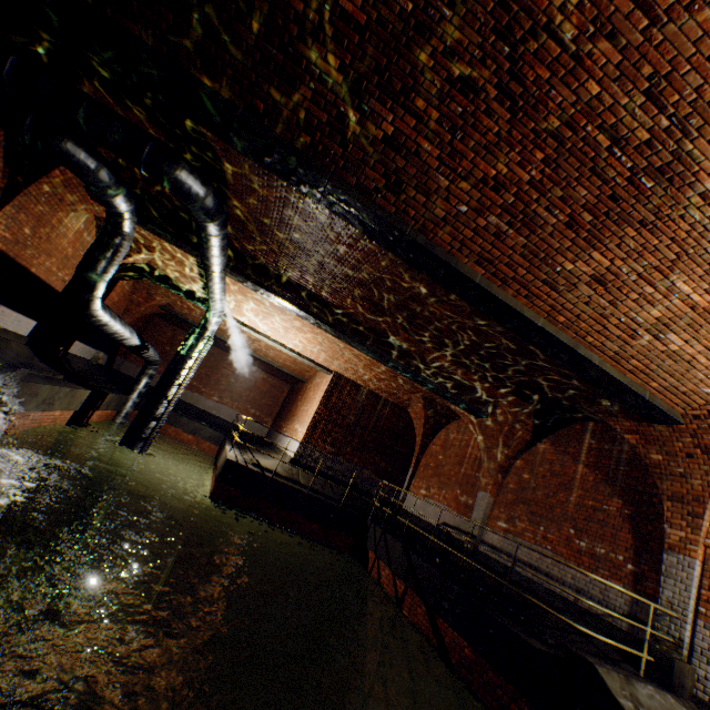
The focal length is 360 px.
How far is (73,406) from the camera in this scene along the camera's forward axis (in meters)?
10.6

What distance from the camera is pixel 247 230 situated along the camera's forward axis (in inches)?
299

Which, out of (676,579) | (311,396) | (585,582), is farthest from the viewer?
(311,396)

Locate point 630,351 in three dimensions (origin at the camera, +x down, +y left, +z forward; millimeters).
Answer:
(-60, -4232, 5449)

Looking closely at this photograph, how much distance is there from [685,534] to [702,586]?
0.77m

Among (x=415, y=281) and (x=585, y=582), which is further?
(x=585, y=582)

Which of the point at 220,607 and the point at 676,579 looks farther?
the point at 220,607

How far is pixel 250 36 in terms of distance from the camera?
3.60m

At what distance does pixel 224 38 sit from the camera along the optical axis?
370 centimetres

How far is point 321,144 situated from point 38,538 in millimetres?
14574

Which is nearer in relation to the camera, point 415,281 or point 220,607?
point 415,281

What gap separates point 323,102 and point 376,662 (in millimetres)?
10976

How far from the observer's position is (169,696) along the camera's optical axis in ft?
26.6

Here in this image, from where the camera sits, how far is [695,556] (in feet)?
19.6

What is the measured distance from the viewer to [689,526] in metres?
6.21

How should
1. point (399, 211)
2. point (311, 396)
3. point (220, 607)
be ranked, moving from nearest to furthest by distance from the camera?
point (399, 211)
point (220, 607)
point (311, 396)

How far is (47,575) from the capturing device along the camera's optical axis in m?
10.3

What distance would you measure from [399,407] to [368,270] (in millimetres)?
9412

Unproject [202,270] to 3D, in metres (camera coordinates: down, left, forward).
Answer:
(-2.70, 4.84, 11.27)

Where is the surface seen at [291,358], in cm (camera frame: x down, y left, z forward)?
(19, 317, 1762)

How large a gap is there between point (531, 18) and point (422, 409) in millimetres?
12641

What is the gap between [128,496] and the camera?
1772 cm

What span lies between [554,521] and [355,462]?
24.5 ft
